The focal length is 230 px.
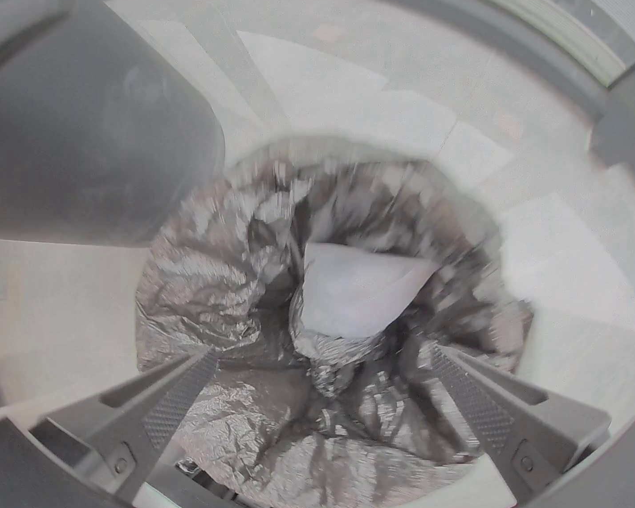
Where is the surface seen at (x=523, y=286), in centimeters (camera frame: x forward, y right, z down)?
(28.6, 32.0, 5.7)

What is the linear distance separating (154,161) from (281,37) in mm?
389

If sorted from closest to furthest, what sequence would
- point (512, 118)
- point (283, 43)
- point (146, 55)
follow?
point (146, 55) < point (512, 118) < point (283, 43)

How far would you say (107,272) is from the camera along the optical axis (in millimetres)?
422

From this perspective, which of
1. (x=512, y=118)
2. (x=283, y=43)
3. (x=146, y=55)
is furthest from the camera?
(x=283, y=43)

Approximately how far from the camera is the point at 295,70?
14.03 inches

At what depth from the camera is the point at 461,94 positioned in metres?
0.300

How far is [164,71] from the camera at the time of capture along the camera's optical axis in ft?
0.697

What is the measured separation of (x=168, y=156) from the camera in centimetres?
24.9

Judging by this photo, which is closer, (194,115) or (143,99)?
(143,99)

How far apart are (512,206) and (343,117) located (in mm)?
308

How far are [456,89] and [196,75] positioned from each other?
1.796ft

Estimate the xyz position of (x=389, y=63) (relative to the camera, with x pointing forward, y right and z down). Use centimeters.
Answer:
(32.3, 13.0, -33.8)

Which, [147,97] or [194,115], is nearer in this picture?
[147,97]

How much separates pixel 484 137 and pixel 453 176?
0.316 ft

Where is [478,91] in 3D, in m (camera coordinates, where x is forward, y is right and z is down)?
(0.293, 0.284, -0.279)

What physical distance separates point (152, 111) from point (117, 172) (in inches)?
3.31

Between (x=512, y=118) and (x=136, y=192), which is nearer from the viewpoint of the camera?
(x=136, y=192)

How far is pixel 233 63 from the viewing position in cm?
38.3

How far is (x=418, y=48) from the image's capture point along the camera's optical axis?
311mm

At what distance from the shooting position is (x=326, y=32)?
0.345m

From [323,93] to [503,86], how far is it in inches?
13.25

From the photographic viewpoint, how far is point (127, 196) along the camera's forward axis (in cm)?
21.7
